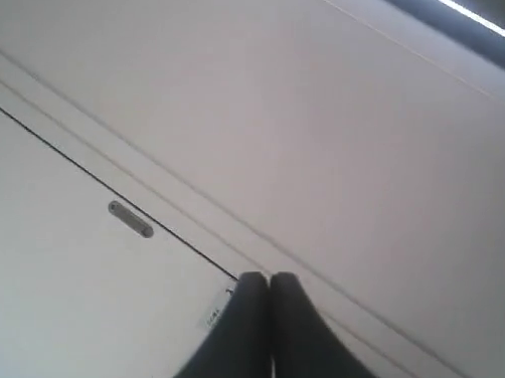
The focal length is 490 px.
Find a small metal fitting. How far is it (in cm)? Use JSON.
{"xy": [129, 219], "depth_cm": 111.5}
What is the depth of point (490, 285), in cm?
111.1
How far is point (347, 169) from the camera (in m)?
1.17
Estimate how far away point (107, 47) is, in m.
1.21
